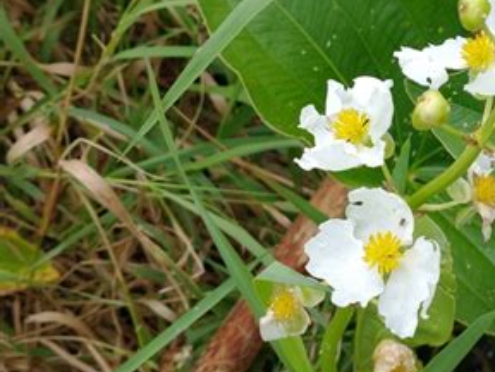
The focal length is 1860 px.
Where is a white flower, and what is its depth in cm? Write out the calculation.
Position in the image: (377, 259)
Edge pixels: (344, 217), (423, 314)
Apparent size = √((423 - 344)² + (314 - 217)²) = 125 px
Physical size ≈ 6.5 cm
Distance = focal length × physical size / apparent size = 1860 × 6.5 / 125 = 96.7 cm
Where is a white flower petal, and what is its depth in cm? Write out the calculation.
Position in the image: (411, 288)
Edge pixels: (394, 334), (428, 238)
Apparent size = √((428 - 394)² + (334 - 238)²) = 102 px
Physical size ≈ 5.3 cm
Distance = focal length × physical size / apparent size = 1860 × 5.3 / 102 = 96.6 cm
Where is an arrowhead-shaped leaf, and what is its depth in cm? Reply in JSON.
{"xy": [311, 7], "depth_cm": 119.7}
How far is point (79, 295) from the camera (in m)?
1.40
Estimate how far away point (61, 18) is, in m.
1.48
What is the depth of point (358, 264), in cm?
97.5
